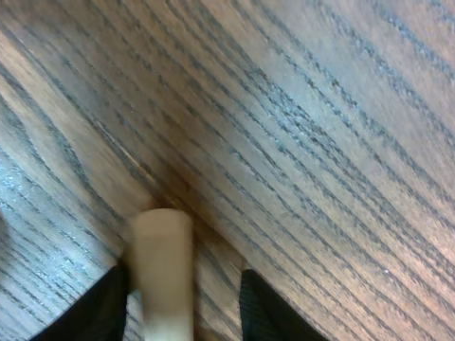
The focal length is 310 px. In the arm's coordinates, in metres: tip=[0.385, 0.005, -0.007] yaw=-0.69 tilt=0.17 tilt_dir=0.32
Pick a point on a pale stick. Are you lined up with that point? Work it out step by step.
Pale stick: pixel (162, 256)
Going straight down, the gripper lands at: (181, 280)
Gap right in the image ≈ -0.006 m
Gap up in the image ≈ 0.011 m
Image right, in the arm's axes = (cos(yaw), sin(yaw)) = (cos(-0.69), sin(-0.69)) = (0.771, -0.637)
Image up, in the arm's axes = (-sin(yaw), cos(yaw)) = (0.637, 0.771)
Move = gap right · image right + gap up · image up = -0.006 · (0.771, -0.637) + 0.011 · (0.637, 0.771) = (0.002, 0.012) m
Goal = tip + move = (0.385, 0.005) + (0.002, 0.012) = (0.387, 0.017) m
Length of the move = √(0.002² + 0.012²) = 0.012 m
Lined up (within 0.02 m)? 0.012 < 0.02, so yes
